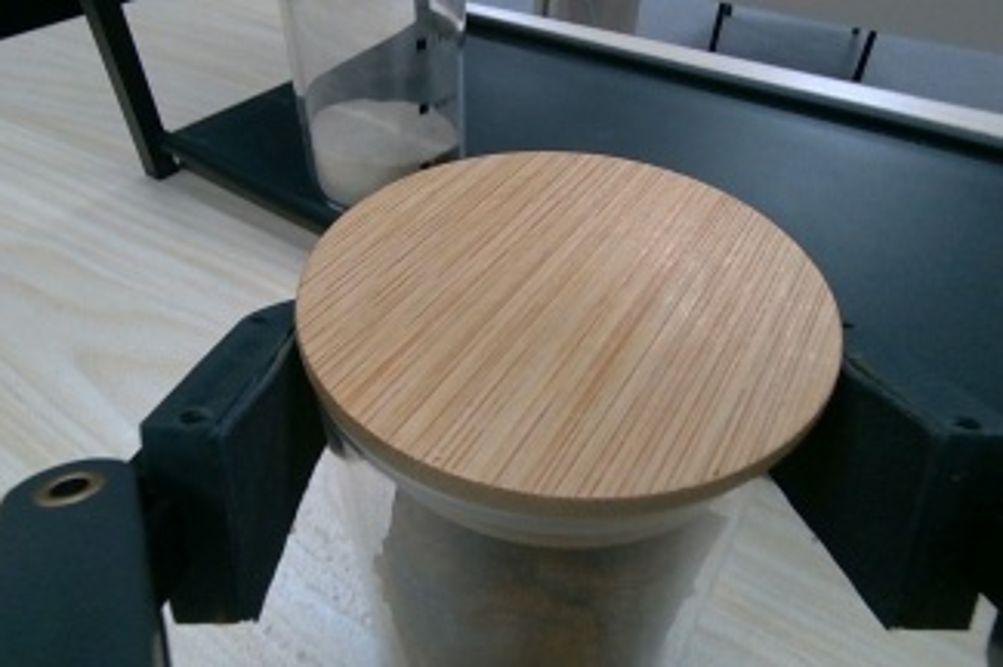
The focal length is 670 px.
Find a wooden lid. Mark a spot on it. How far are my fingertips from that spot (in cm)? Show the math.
Where the fingertips would meet: pixel (530, 336), depth: about 11.2 cm
Wooden lid: pixel (572, 325), depth: about 7.0 cm
Ahead = object depth - fingertip depth = 7.0 - 11.2 = -4.2 cm
Right of the fingertips: about 0.1 cm
Down from the fingertips: about -0.4 cm
Total distance = sqrt(ahead^2 + right^2 + down^2) = sqrt((-4.2)^2 + 0.1^2 + (-0.4)^2) = 4.2 cm
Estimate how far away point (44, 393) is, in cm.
19.2
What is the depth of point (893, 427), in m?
0.066
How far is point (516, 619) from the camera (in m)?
0.074
